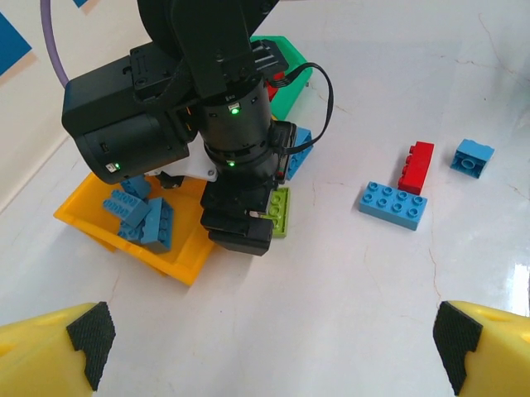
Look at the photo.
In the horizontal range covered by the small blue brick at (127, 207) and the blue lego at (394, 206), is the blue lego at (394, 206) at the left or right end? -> right
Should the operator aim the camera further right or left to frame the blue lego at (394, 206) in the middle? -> right
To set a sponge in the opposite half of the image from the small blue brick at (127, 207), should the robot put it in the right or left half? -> right
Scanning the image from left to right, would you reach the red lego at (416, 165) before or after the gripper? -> after
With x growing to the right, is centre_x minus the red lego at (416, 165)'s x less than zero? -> yes
